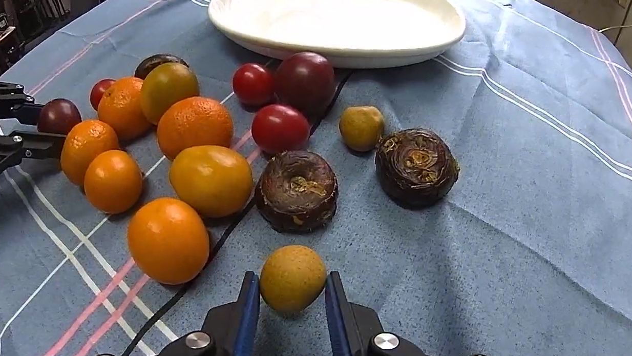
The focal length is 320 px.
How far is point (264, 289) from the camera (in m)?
0.118
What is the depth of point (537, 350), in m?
0.108
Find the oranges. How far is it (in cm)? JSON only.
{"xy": [168, 240], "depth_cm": 12.2}
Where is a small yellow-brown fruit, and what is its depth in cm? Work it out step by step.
Pixel: (292, 279)
Endpoints: (266, 303), (316, 253)
Apparent span = √((316 − 266)² + (303 − 253)²) = 71 px
True span ≈ 2.7 cm
Depth = focal length × true span ÷ apparent span = 320 × 2.7 ÷ 71 = 12.2 cm
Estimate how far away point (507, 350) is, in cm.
11.1
